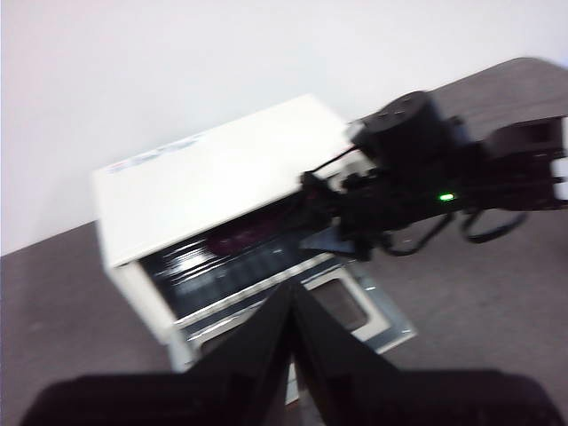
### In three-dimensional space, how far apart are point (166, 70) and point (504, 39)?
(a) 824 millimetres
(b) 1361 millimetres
a

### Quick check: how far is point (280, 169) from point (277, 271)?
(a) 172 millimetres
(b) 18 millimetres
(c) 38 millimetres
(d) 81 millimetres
a

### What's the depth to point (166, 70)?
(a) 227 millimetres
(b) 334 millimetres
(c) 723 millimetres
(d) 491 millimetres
c

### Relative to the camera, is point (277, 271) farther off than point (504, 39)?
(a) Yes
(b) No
b

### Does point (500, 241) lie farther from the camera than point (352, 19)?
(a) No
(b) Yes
a

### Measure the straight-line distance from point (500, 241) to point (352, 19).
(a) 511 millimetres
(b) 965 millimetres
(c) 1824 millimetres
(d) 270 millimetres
a

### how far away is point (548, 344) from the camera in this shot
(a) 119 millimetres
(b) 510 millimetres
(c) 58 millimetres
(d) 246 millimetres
b

